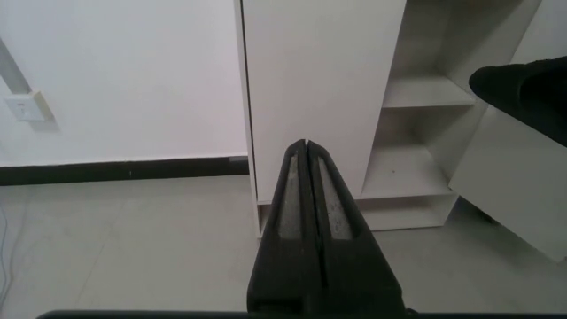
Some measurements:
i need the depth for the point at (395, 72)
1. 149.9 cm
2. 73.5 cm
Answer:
2
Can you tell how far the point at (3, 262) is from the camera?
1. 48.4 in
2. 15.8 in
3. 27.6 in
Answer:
3
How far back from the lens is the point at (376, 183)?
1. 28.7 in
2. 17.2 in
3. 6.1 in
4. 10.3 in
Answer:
1
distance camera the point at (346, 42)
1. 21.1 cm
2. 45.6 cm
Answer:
2
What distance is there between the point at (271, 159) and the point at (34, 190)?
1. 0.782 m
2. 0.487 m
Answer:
1
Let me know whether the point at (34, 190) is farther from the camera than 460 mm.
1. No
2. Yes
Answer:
2
